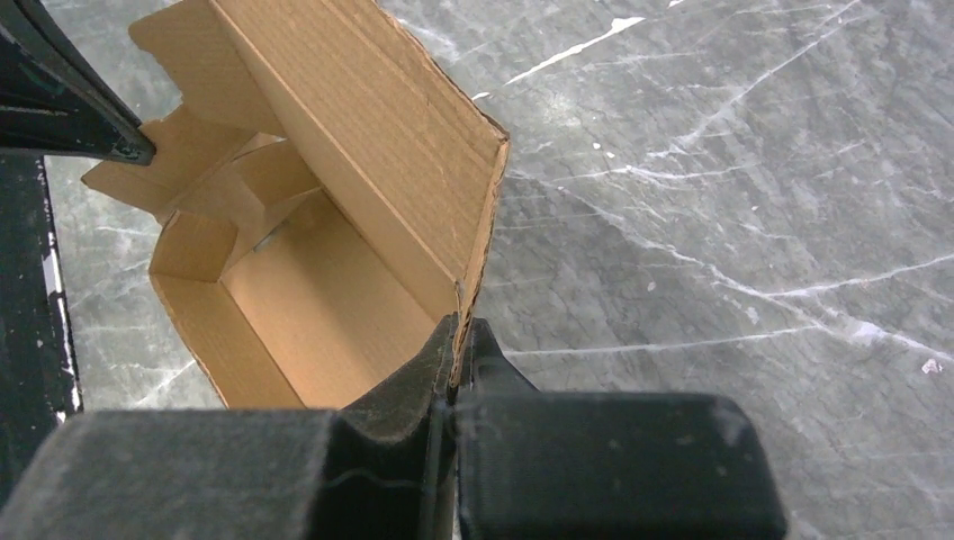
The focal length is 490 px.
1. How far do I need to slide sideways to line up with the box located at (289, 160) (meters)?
0.111 m to the left
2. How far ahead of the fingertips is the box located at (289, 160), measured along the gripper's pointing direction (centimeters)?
about 15.1 cm
